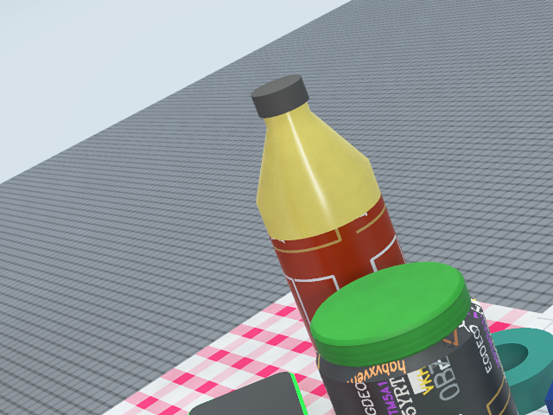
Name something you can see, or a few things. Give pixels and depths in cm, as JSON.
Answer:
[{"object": "jar", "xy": [409, 346], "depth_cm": 55.8}]

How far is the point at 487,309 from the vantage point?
0.783 meters

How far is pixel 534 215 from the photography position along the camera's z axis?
108.57 inches

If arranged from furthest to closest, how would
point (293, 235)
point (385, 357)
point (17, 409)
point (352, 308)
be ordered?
point (17, 409)
point (293, 235)
point (352, 308)
point (385, 357)

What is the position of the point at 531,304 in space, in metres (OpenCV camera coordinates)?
(0.491, 0.187, 2.365)

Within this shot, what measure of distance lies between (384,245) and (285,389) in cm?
12.9

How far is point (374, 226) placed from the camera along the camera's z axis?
2.233 feet

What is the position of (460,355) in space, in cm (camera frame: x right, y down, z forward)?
(8.5, 6.8, 56.5)

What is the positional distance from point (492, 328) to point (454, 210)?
2.225 m

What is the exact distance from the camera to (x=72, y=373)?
2.888 m

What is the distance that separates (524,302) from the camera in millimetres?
2386

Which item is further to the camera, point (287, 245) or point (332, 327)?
point (287, 245)

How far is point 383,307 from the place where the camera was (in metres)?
0.585

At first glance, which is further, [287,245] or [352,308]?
[287,245]

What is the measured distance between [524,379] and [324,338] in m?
0.131

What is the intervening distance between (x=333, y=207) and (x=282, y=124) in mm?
54

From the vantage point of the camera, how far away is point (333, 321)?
0.590 m

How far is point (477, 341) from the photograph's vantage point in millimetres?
574
